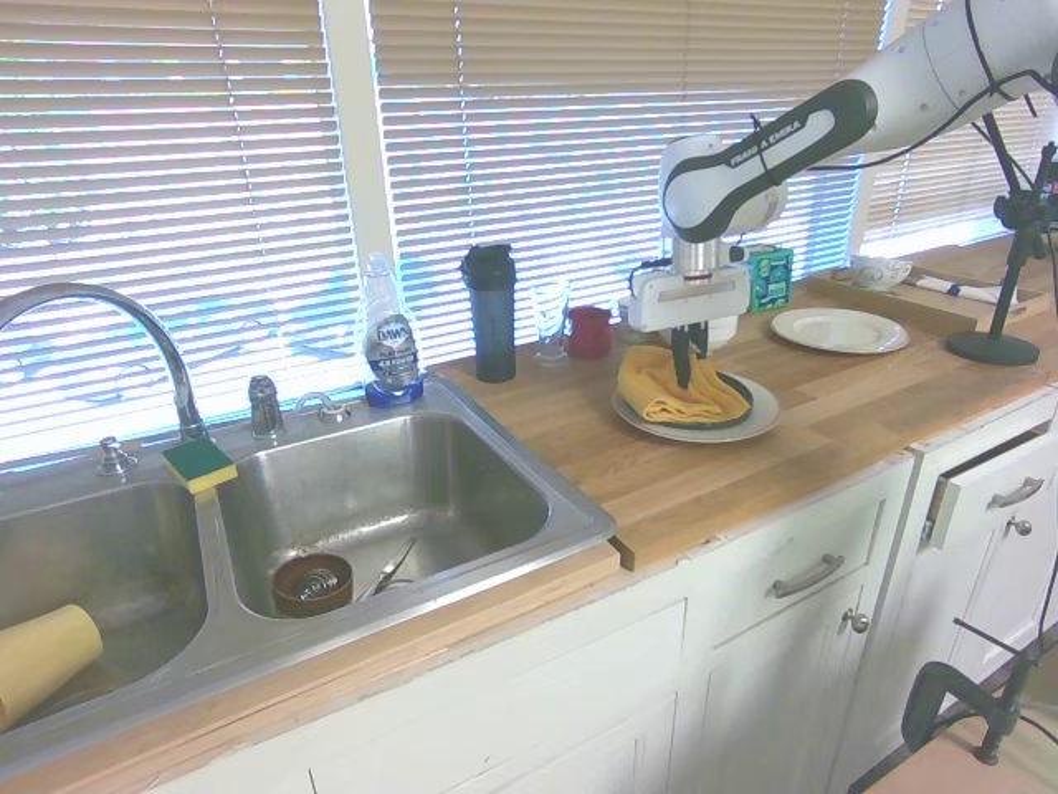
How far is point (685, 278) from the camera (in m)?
0.919
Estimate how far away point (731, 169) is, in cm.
72.8
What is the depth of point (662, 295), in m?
0.916
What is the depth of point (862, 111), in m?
0.634
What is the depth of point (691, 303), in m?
0.938
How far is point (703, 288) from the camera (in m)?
0.944
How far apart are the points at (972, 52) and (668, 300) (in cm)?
42.8
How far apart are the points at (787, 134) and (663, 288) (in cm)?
27.6
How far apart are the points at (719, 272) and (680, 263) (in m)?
0.072
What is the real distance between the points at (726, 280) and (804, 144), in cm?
29.9
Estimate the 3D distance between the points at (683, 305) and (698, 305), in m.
0.027
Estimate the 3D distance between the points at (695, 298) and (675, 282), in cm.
4.5
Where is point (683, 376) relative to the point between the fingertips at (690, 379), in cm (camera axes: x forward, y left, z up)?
-0.6, 1.2, 0.5
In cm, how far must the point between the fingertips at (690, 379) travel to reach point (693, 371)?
1.5
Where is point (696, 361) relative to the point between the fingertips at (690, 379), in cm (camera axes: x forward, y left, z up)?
-1.8, -0.6, 2.7
